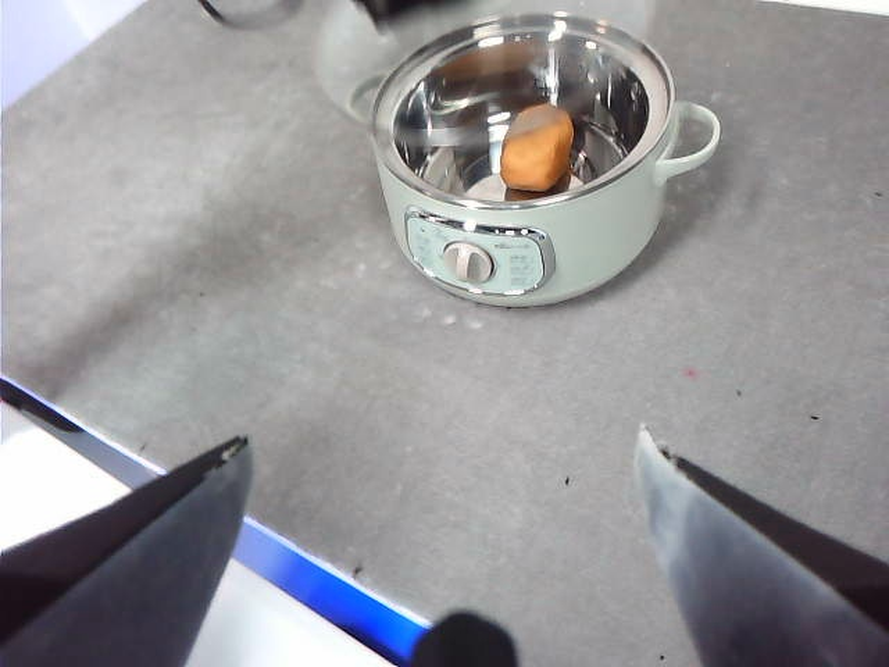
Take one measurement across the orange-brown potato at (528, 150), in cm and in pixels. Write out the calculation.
Physical size ≈ 6.0 cm
Edge pixels: (500, 148), (571, 153)
Apparent size = sqrt((571 - 500)^2 + (153 - 148)^2) = 71 px
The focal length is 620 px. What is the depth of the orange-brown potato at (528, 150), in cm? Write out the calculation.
Depth = focal length * physical size / apparent size = 620 * 6.0 / 71 = 52.4 cm
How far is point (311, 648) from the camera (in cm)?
41.7
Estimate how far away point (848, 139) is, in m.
0.596
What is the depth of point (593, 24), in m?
0.512
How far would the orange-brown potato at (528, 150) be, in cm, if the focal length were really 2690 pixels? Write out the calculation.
Depth = focal length * physical size / apparent size = 2690 * 6.0 / 71 = 227.3 cm
